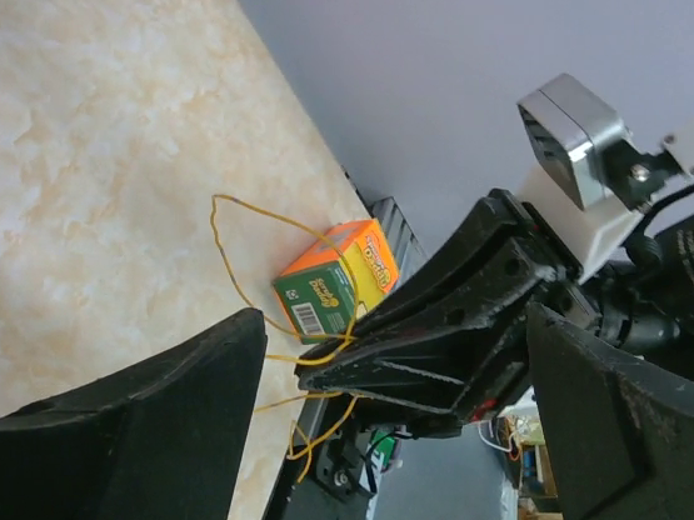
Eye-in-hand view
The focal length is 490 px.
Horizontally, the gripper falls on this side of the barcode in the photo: right
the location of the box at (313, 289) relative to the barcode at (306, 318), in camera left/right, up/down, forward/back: 8 millimeters to the right, 28 millimeters up and 16 millimeters back
